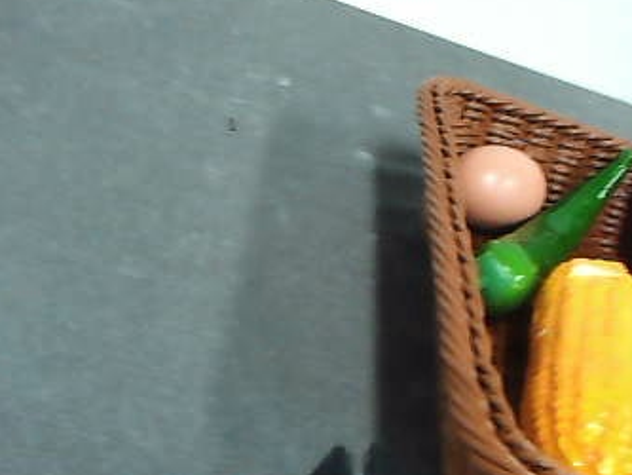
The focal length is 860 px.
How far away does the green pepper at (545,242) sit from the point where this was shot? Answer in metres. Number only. 0.397
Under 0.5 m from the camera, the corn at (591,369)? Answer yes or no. yes
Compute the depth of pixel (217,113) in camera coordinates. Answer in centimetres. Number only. 48.7
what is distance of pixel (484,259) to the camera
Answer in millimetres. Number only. 356
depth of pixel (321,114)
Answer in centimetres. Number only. 53.4
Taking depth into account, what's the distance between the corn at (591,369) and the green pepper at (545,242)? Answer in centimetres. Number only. 11.3
